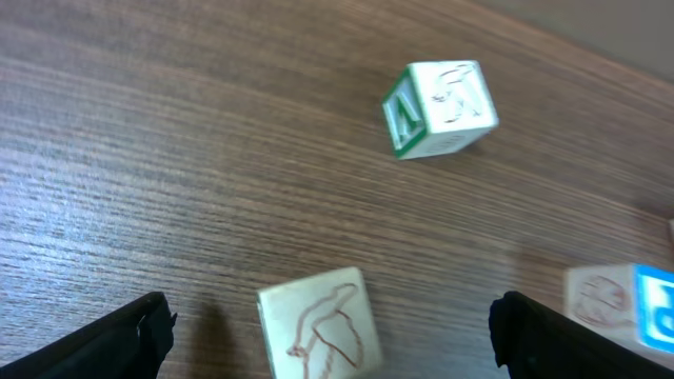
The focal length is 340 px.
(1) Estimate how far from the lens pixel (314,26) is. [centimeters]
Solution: Close to 16.2 cm.
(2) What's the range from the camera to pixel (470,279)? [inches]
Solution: I'd estimate 5.7 in.
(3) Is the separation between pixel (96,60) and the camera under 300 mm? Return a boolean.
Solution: true
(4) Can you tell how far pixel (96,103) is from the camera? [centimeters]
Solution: It's roughly 12.6 cm from the lens.
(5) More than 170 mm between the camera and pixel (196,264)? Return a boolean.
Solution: false
